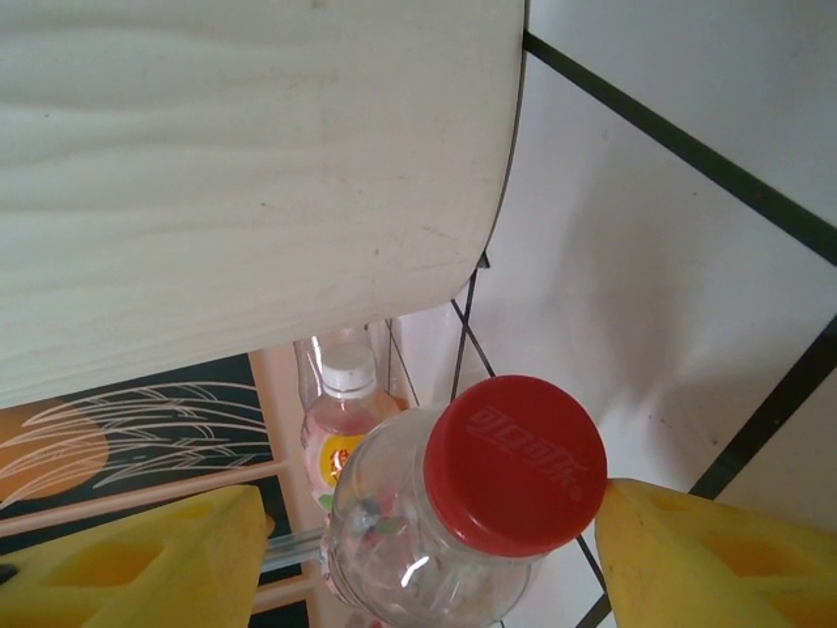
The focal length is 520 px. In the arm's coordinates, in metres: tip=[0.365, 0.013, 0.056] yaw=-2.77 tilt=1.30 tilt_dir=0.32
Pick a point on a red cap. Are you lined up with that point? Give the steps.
Red cap: pixel (515, 463)
Spot straight below the gripper: (646, 460)
Offset right in the image ≈ 0.009 m (measured parallel to the ground, though from here the point appears left of the landing spot)
Offset up in the image ≈ 0.014 m
Image right, in the arm's axes = (cos(yaw), sin(yaw)) = (cos(-2.77), sin(-2.77)) = (-0.932, -0.363)
Image up, in the arm's axes = (-sin(yaw), cos(yaw)) = (0.363, -0.932)
Move = offset right × image right + offset up × image up = 0.009 × (-0.932, -0.363) + 0.014 × (0.363, -0.932) = (-0.003, -0.016) m
New position = tip + move = (0.365, 0.013) + (-0.003, -0.016) = (0.362, -0.003) m
Length of the move = √((-0.003)² + (-0.016)²) = 0.016 m
Lined up (within 0.02 m)? 0.016 < 0.02, so yes
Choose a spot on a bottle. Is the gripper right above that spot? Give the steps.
Bottle: pixel (353, 404)
Spot straight below the gripper: (646, 460)
Offset right in the image ≈ -0.179 m
Offset up in the image ≈ -0.090 m (measured parallel to the ground, though from here the point appears above the landing spot)
Image right, in the arm's axes = (cos(yaw), sin(yaw)) = (cos(-2.77), sin(-2.77)) = (-0.932, -0.363)
Image up, in the arm's axes = (-sin(yaw), cos(yaw)) = (0.363, -0.932)
Move = offset right × image right + offset up × image up = -0.179 × (-0.932, -0.363) + (-0.090) × (0.363, -0.932) = (0.134, 0.149) m
New position = tip + move = (0.365, 0.013) + (0.134, 0.149) = (0.499, 0.162) m
Length of the move = √(0.134² + 0.149²) = 0.200 m
Lined up (within 0.02 m)? 0.200 ≥ 0.02, so no
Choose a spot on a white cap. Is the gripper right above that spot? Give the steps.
White cap: pixel (349, 378)
Spot straight below the gripper: (646, 460)
Offset right in the image ≈ -0.176 m
Offset up in the image ≈ -0.072 m (measured parallel to the ground, though from here the point appears above the landing spot)
Image right, in the arm's axes = (cos(yaw), sin(yaw)) = (cos(-2.77), sin(-2.77)) = (-0.932, -0.363)
Image up, in the arm's axes = (-sin(yaw), cos(yaw)) = (0.363, -0.932)
Move = offset right × image right + offset up × image up = -0.176 × (-0.932, -0.363) + (-0.072) × (0.363, -0.932) = (0.138, 0.131) m
New position = tip + move = (0.365, 0.013) + (0.138, 0.131) = (0.503, 0.144) m
Length of the move = √(0.138² + 0.131²) = 0.190 m
Lined up (within 0.02 m)? 0.190 ≥ 0.02, so no
